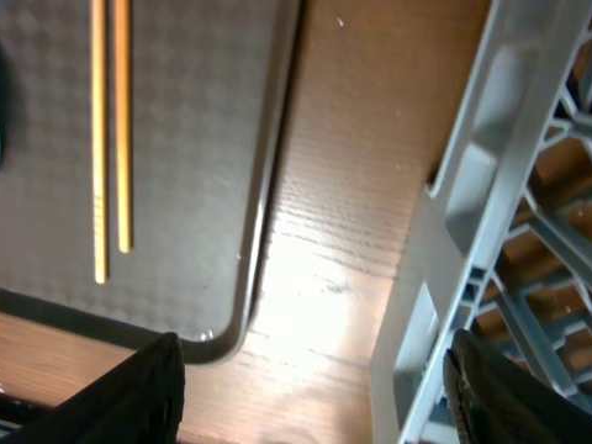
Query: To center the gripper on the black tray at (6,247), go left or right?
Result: left
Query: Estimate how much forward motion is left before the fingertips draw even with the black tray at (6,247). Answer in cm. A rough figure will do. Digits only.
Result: 20
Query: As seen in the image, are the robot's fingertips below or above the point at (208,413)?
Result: above
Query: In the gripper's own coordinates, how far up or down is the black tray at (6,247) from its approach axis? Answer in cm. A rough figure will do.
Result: down 8
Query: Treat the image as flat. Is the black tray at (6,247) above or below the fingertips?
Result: above
